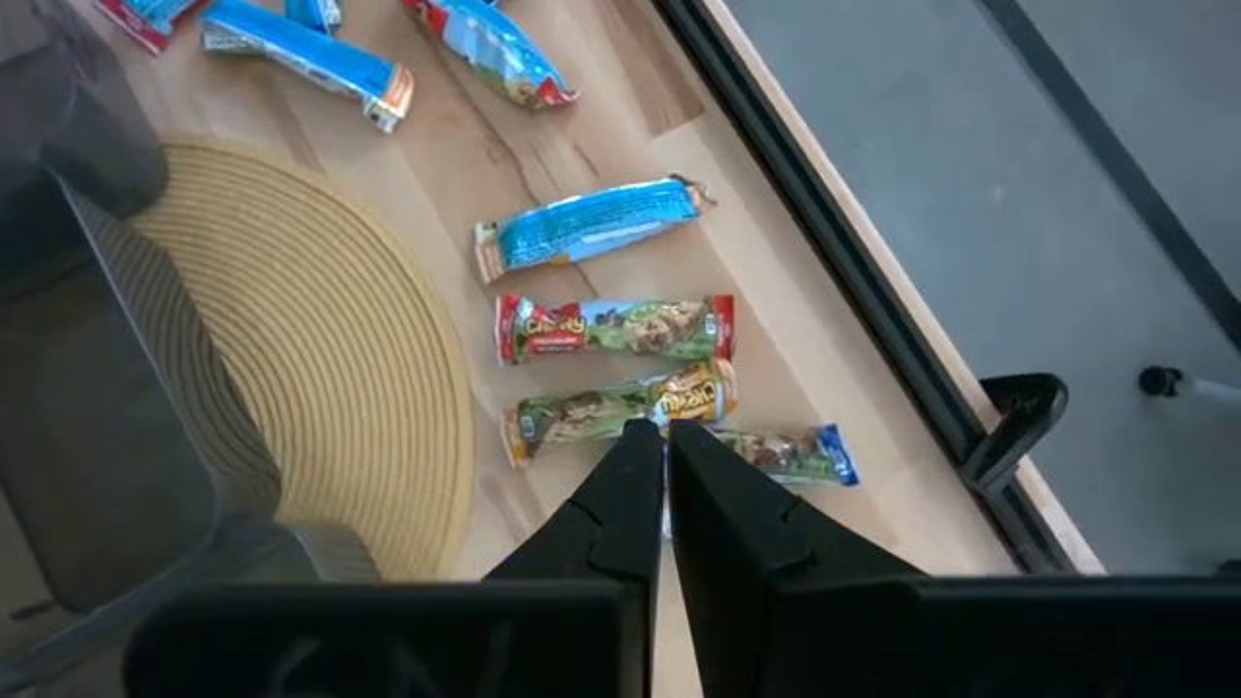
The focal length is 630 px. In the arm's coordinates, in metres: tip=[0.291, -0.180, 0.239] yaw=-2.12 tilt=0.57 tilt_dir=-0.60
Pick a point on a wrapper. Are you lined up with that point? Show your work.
Wrapper: pixel (602, 222)
Going straight down, the gripper lands at: (619, 469)
Gap right in the image ≈ -0.011 m
Gap up in the image ≈ 0.134 m
Image right, in the arm's axes = (cos(yaw), sin(yaw)) = (cos(-2.12), sin(-2.12)) = (-0.522, -0.853)
Image up, in the arm's axes = (-sin(yaw), cos(yaw)) = (0.853, -0.522)
Move = gap right × image right + gap up × image up = -0.011 × (-0.522, -0.853) + 0.134 × (0.853, -0.522) = (0.120, -0.061) m
Target = tip + move = (0.291, -0.180) + (0.120, -0.061) = (0.411, -0.241) m
Length of the move = √(0.120² + (-0.061)²) = 0.135 m
Lined up (within 0.02 m)? 0.135 ≥ 0.02, so no
